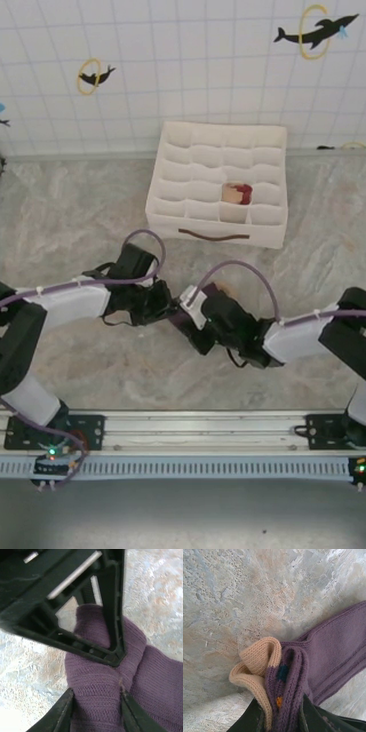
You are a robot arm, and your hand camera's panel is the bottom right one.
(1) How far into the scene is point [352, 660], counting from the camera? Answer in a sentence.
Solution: Along the camera's viewing axis, point [352, 660] is 5.8 inches out.
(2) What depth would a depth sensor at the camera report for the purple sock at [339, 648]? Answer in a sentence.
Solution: The purple sock at [339, 648] lies at roughly 5.2 inches from the camera.
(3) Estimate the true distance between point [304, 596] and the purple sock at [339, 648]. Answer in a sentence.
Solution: The distance separating point [304, 596] and the purple sock at [339, 648] is roughly 2.4 inches.
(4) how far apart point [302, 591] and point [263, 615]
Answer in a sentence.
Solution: Point [263, 615] lies at a distance from point [302, 591] of about 1.3 inches.
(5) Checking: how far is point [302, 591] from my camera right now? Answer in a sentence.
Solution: From the viewpoint of this photo, point [302, 591] is 3.9 inches away.
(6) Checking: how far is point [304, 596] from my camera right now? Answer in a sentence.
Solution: From where the picture was taken, point [304, 596] is about 4.0 inches away.
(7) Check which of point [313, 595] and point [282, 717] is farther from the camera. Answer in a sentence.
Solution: For point [313, 595] versus point [282, 717], the deeper object is point [313, 595].
